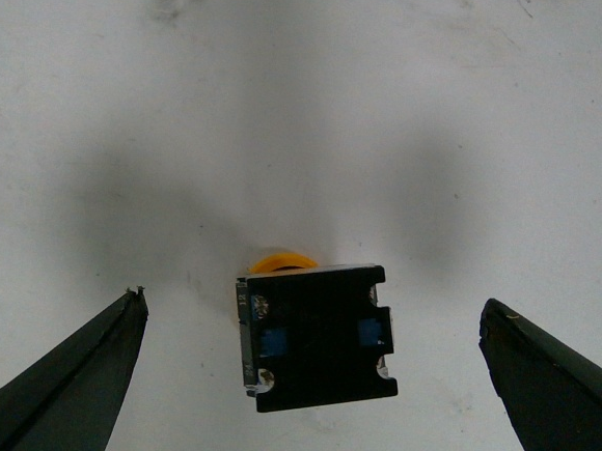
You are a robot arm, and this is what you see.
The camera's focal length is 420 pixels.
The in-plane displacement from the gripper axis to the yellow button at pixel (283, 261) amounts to 4 mm to the left and 29 mm down.
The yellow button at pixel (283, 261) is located 59 mm from the end effector's fingertips.
